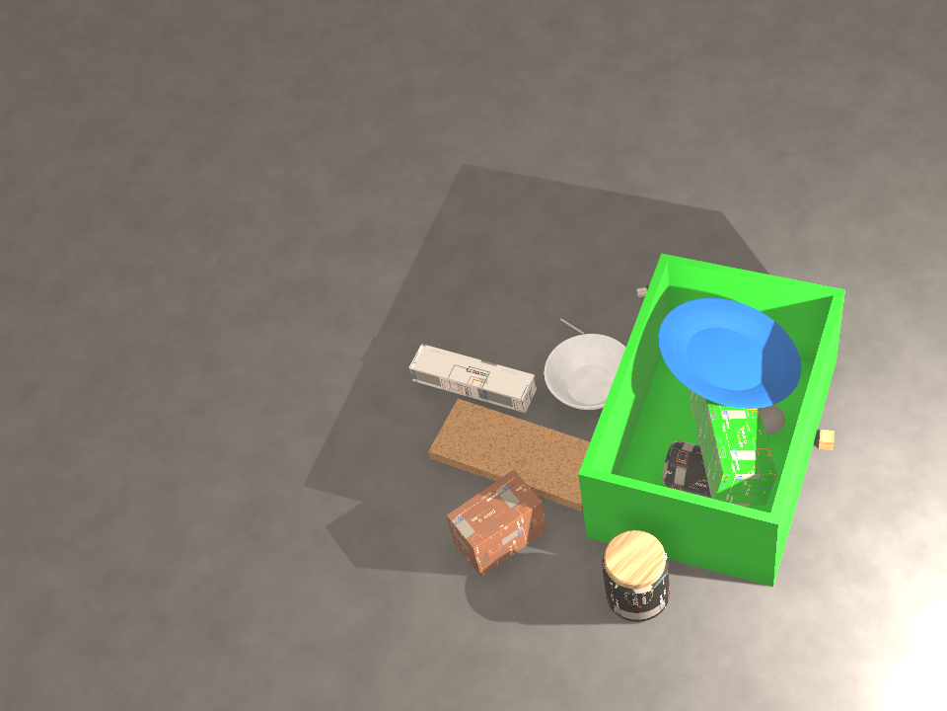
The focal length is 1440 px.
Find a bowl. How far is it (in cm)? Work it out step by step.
Position in the image: (583, 369)
Edges: (567, 404), (593, 333)
Size in the image = √((593 - 567)² + (404 - 333)²) = 76 px
Actual size ≈ 11.4 cm
Distance = focal length · actual size / size in the image = 1440 · 11.4 / 76 = 216.0 cm
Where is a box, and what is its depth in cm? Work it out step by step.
Position in the image: (473, 377)
Edges: (413, 360), (532, 394)
Size in the image = √((532 - 413)² + (394 - 360)²) = 124 px
Actual size ≈ 19.1 cm
Distance = focal length · actual size / size in the image = 1440 · 19.1 / 124 = 221.8 cm
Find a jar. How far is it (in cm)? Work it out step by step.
Position in the image: (635, 576)
Edges: (630, 530), (642, 620)
Size in the image = √((642 - 630)² + (620 - 530)²) = 91 px
Actual size ≈ 12.4 cm
Distance = focal length · actual size / size in the image = 1440 · 12.4 / 91 = 196.2 cm
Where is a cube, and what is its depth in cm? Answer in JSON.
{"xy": [826, 439], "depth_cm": 201.0}
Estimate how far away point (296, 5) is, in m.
2.738
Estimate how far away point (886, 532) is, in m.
1.937
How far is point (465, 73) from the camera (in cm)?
256.7
